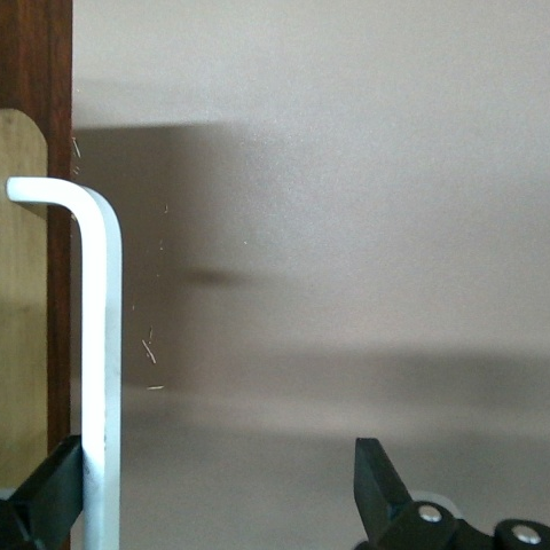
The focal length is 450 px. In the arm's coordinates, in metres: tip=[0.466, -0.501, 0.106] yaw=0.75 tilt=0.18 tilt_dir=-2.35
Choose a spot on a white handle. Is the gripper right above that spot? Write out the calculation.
White handle: at (95, 217)
Going straight down, the gripper lands at: (270, 362)
Gap right in the image ≈ -0.028 m
Gap up in the image ≈ 0.085 m
Image right, in the arm's axes = (cos(yaw), sin(yaw)) = (cos(0.75), sin(0.75)) = (0.732, 0.682)
Image up, in the arm's axes = (-sin(yaw), cos(yaw)) = (-0.682, 0.732)
Move = gap right * image right + gap up * image up = -0.028 * (0.732, 0.682) + 0.085 * (-0.682, 0.732) = (-0.078, 0.043) m
Goal = tip + move = (0.466, -0.501) + (-0.078, 0.043) = (0.388, -0.458) m
Length of the move = sqrt((-0.078)^2 + 0.043^2) = 0.089 m
Lined up (within 0.02 m)? 0.089 >= 0.02, so no
